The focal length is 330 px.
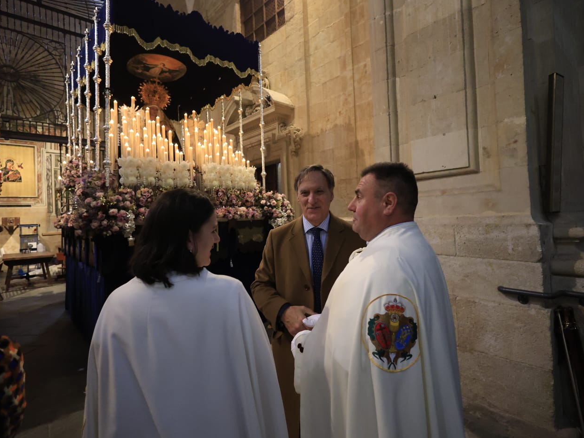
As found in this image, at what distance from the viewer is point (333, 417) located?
1319mm

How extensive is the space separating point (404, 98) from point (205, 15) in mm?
10383

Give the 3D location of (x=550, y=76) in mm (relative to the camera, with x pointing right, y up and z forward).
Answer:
(2311, 1273, 2832)

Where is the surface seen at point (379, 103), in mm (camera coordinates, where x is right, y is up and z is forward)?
(1013, 1327, 3742)

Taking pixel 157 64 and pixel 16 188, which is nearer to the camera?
pixel 157 64

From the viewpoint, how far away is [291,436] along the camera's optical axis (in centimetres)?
209

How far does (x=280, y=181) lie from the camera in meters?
8.42

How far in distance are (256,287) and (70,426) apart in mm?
2201

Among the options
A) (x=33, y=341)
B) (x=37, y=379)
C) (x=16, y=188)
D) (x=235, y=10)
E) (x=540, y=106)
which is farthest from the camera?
(x=16, y=188)

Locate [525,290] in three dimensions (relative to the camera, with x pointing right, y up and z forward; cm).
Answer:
(185, -56, 254)

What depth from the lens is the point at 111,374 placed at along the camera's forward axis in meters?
1.19

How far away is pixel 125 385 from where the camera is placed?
1.19 m

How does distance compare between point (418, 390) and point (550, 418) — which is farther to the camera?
point (550, 418)

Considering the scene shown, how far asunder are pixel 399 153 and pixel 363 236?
92.5 inches

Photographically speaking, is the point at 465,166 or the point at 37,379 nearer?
the point at 465,166

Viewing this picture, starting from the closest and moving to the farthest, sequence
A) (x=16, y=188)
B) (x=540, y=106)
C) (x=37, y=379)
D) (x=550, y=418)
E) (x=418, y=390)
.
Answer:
(x=418, y=390) → (x=550, y=418) → (x=540, y=106) → (x=37, y=379) → (x=16, y=188)

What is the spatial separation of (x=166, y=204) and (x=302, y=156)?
265 inches

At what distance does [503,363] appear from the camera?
2.67m

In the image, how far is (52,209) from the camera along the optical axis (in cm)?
1507

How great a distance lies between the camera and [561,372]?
8.11 feet

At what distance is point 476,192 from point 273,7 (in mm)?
8215

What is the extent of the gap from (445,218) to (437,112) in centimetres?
107

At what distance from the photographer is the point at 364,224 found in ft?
5.19
